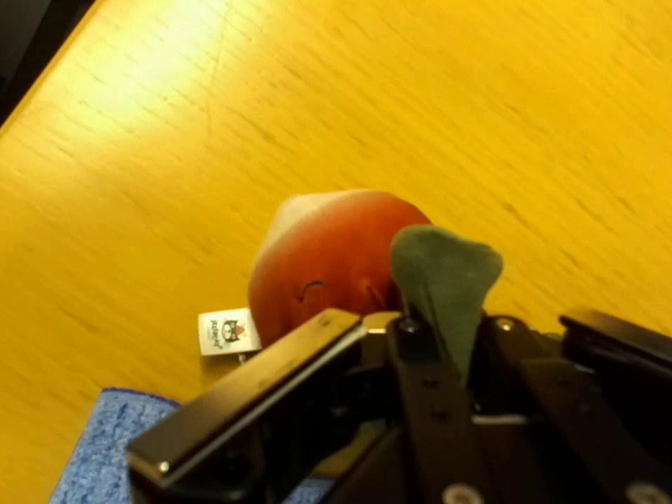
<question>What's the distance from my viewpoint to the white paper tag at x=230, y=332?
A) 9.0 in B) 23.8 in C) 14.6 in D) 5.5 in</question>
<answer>A</answer>
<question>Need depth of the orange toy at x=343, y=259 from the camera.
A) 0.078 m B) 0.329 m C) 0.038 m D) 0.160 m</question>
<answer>D</answer>
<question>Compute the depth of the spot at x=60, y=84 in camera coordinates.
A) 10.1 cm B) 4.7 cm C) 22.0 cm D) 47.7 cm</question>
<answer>C</answer>
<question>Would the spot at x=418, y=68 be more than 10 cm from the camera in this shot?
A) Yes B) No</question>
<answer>A</answer>
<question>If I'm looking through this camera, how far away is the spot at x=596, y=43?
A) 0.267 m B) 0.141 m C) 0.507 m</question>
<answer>A</answer>
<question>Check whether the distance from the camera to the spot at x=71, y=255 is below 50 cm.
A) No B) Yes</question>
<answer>B</answer>
